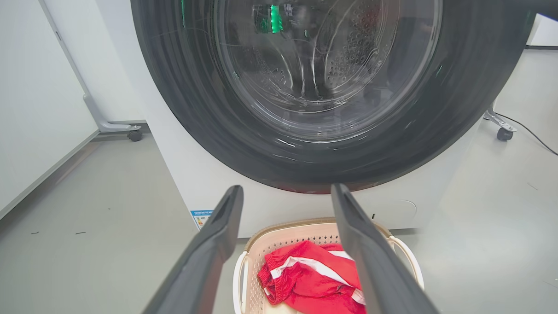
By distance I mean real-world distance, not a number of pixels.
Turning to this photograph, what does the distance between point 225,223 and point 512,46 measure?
34.7cm

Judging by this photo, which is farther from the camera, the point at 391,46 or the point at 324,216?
the point at 324,216

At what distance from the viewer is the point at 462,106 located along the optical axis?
0.30 meters

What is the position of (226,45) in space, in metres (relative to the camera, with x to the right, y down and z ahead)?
(-0.076, -0.160, 0.330)

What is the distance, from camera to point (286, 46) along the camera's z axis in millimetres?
347

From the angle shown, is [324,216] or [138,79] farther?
[324,216]

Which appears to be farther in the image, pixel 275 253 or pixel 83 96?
pixel 83 96

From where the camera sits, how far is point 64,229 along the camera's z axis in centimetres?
64.0

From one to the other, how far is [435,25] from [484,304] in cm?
52.1

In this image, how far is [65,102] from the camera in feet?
2.91

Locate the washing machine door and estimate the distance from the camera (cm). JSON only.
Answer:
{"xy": [191, 105], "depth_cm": 32.7}

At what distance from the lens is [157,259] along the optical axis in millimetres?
544

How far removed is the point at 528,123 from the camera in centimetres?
99.5

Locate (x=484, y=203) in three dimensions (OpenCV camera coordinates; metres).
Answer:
(0.603, 0.136, 0.617)

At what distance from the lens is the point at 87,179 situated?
0.84 meters

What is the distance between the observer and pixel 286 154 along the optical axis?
0.36 m

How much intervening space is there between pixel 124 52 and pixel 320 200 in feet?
1.36

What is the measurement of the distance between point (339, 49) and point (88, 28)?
3.320 ft
